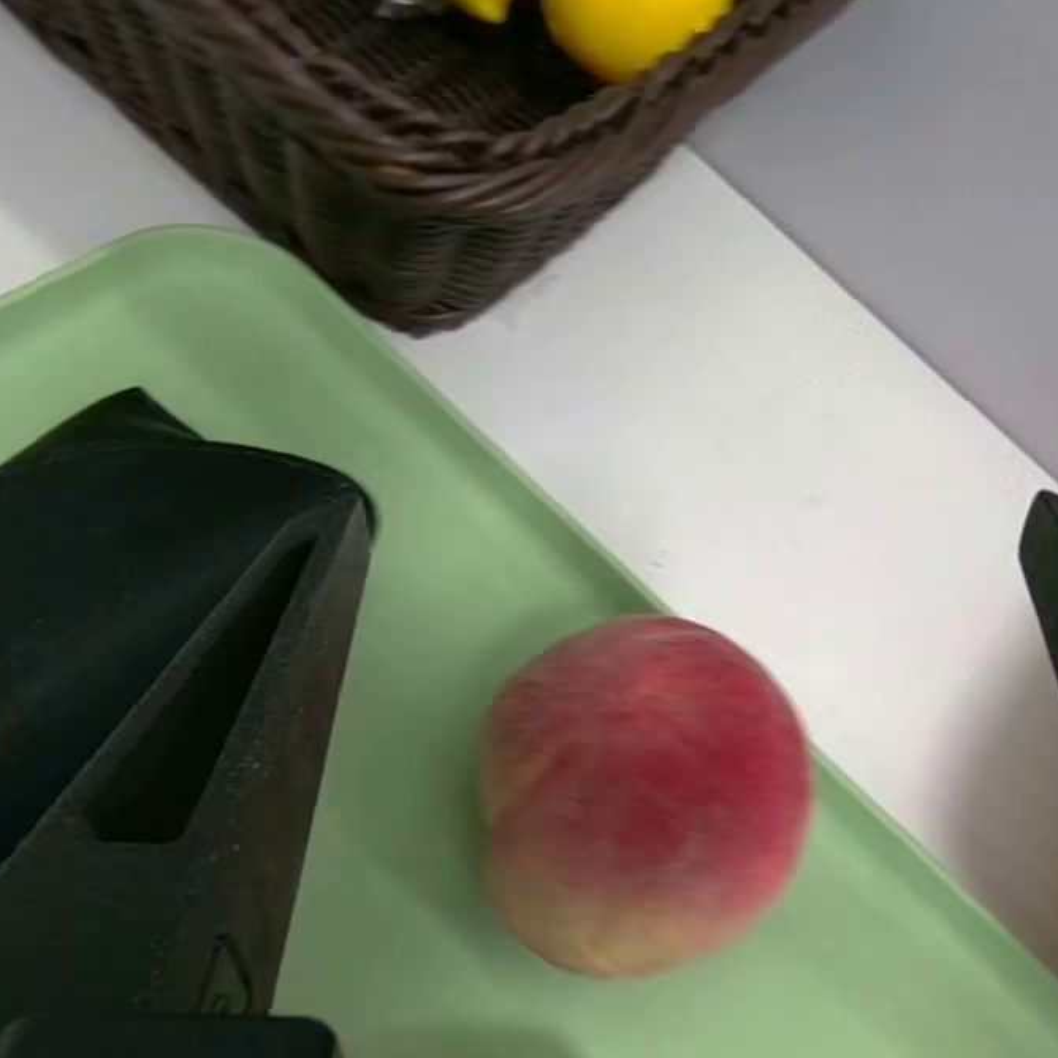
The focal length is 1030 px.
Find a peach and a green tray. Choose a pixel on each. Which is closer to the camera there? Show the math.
Peach: at (646, 776), depth ≈ 18.5 cm
Green tray: at (871, 1011), depth ≈ 25.3 cm
Depths: 18.5 < 25.3
Closer: peach
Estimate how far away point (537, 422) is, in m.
0.301
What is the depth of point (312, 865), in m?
0.224
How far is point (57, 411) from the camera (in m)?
0.249
